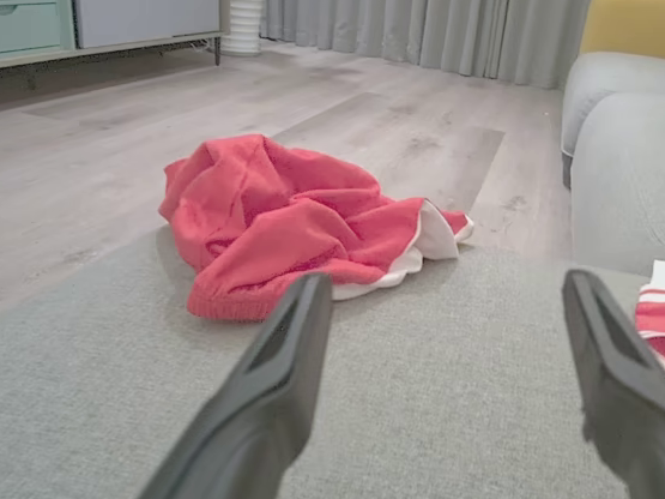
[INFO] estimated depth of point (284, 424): 8 cm
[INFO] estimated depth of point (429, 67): 366 cm
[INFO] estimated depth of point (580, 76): 196 cm
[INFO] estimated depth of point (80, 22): 213 cm
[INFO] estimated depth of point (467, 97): 291 cm
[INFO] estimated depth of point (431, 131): 222 cm
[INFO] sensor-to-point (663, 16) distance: 233 cm
